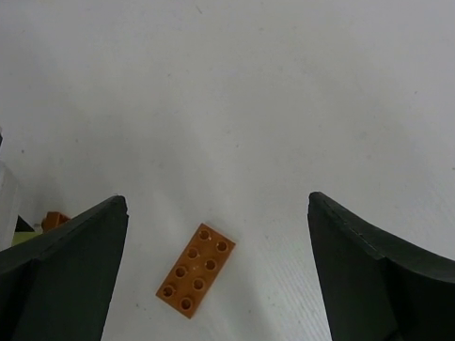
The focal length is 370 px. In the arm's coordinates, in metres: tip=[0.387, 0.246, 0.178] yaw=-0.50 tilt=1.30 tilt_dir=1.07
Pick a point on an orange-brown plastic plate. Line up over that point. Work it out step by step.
Orange-brown plastic plate: at (192, 276)
Where the gripper would land: (224, 259)
Error right in the picture ≈ -0.023 m
Error up in the picture ≈ -0.012 m
Picture right, in the arm's axes = (cos(yaw), sin(yaw)) = (cos(-0.50), sin(-0.50)) = (0.878, -0.479)
Picture up, in the arm's axes = (-sin(yaw), cos(yaw)) = (0.479, 0.878)
Move = error right * picture right + error up * picture up = -0.023 * (0.878, -0.479) + (-0.012) * (0.479, 0.878) = (-0.026, 0.000) m
New position = tip + move = (0.387, 0.246) + (-0.026, 0.000) = (0.361, 0.246) m
Distance to move = sqrt((-0.026)^2 + 0.000^2) = 0.026 m
Lined up before moving (within 0.02 m)? 0.026 >= 0.02, so no
